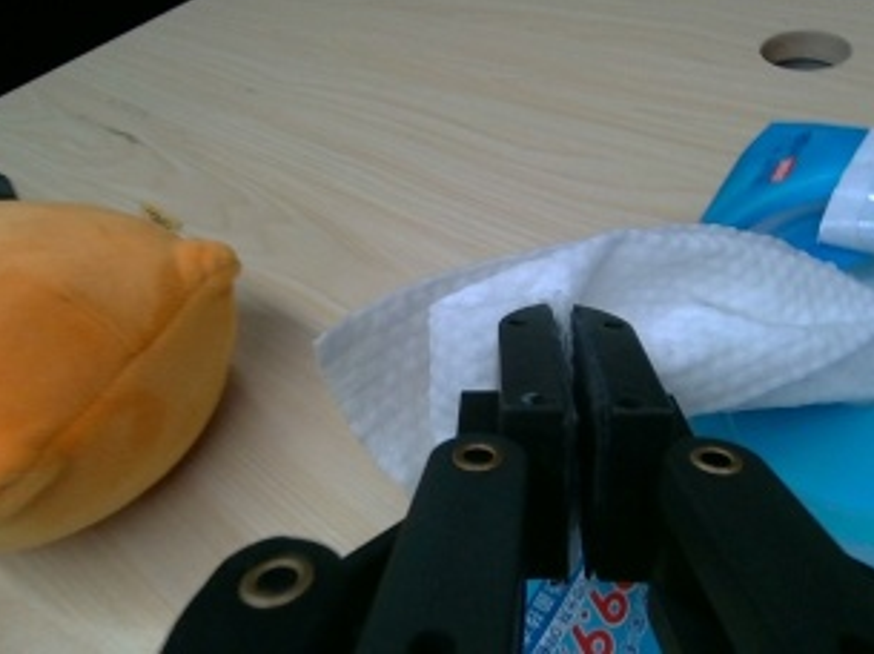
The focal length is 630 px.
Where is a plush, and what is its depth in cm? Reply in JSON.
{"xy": [67, 316], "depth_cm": 18.2}
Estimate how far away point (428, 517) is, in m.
0.059
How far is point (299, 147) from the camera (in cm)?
38.2
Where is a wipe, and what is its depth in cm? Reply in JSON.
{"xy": [749, 291], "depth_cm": 14.1}
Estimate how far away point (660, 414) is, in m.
0.073
